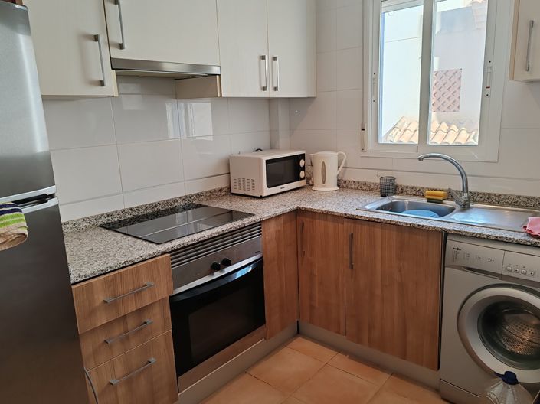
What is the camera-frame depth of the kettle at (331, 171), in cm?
282.4
